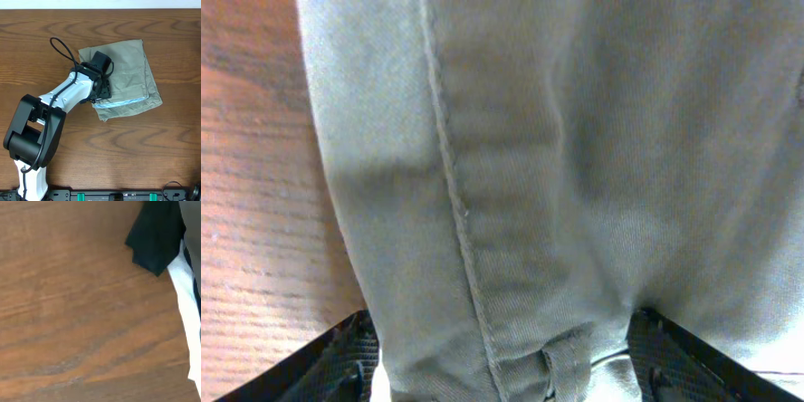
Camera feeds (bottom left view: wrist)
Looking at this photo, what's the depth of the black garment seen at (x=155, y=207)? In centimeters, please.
31.2 centimeters

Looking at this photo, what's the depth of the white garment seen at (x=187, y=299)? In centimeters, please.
29.3 centimeters

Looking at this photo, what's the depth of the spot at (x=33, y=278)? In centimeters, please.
33.6 centimeters

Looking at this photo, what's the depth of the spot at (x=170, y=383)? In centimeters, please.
29.3 centimeters

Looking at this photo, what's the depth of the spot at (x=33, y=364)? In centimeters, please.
31.5 centimeters

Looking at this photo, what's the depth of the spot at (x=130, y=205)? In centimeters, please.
34.0 centimeters

